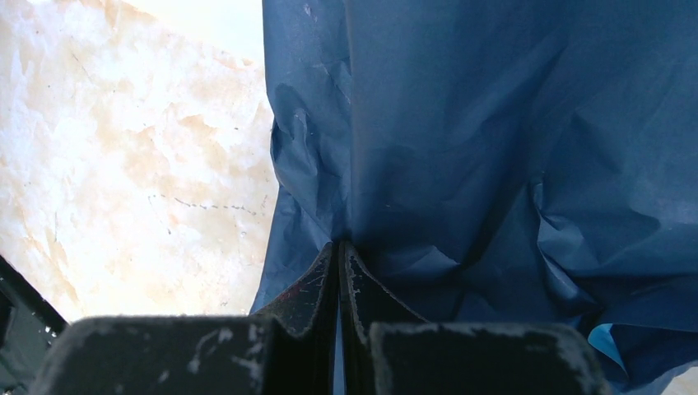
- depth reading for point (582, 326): 120 millimetres
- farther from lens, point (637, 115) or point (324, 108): point (324, 108)
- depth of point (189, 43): 161 millimetres
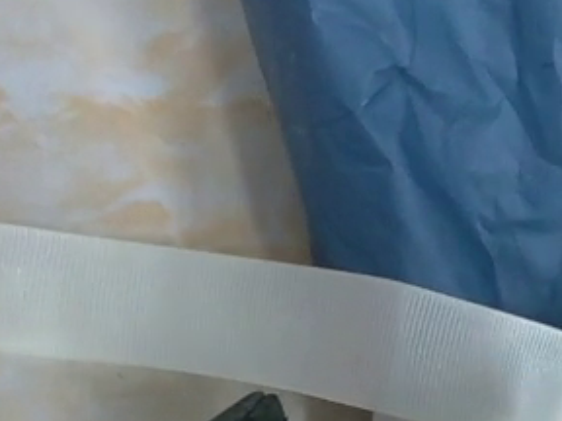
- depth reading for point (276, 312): 165 millimetres
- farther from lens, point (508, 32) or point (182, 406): point (182, 406)
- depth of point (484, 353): 155 millimetres
